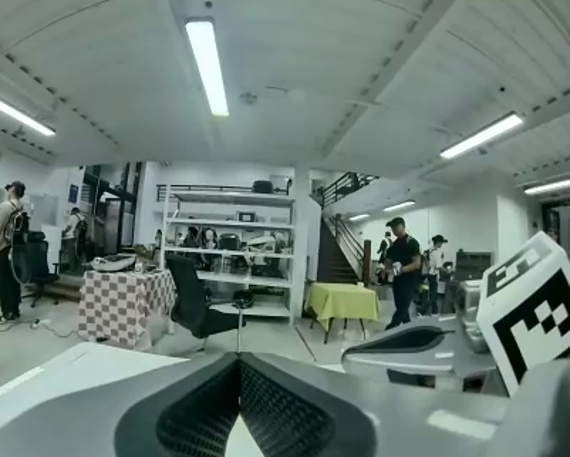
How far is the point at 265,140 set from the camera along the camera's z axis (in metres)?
3.611

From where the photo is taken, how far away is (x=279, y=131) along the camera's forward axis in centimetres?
335.0

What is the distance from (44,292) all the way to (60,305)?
598mm

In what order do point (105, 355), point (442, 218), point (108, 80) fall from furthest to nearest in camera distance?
1. point (442, 218)
2. point (108, 80)
3. point (105, 355)

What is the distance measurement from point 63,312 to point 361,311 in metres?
4.035

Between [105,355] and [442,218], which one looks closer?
[105,355]

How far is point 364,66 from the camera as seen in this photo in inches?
78.23

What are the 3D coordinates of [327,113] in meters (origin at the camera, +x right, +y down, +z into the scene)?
(0.617, -1.578, 2.850)

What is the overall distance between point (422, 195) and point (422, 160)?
6.598ft

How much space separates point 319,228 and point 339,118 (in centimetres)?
334.1

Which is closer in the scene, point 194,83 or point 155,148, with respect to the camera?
point 194,83

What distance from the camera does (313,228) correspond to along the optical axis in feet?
19.362

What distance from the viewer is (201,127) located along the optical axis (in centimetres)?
311.0

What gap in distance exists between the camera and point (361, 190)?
566.8 cm

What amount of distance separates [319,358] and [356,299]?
0.859 meters

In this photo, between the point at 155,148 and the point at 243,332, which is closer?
the point at 243,332

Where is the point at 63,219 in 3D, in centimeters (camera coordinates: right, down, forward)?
(-463.5, -32.5, 311.3)

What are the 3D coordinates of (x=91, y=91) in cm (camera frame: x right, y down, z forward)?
(-230.4, -183.7, 182.1)

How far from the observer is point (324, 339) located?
2531 mm

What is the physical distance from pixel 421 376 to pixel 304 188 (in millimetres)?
3767

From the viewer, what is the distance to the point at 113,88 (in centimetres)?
190.3

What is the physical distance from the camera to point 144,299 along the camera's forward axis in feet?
4.650

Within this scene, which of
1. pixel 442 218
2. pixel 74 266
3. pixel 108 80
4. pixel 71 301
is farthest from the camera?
pixel 442 218
